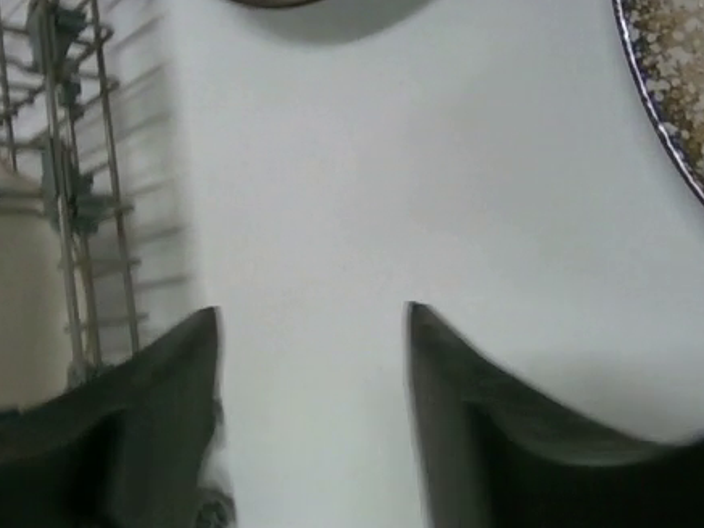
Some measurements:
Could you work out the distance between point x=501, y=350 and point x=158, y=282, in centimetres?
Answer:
22.6 cm.
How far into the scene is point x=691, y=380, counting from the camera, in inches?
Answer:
7.8 in.
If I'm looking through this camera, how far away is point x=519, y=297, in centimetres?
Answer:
23.5 cm.
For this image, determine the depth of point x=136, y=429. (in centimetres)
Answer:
8.6 cm.
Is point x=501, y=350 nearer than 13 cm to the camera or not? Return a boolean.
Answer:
False
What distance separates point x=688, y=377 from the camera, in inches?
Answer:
7.8 in.
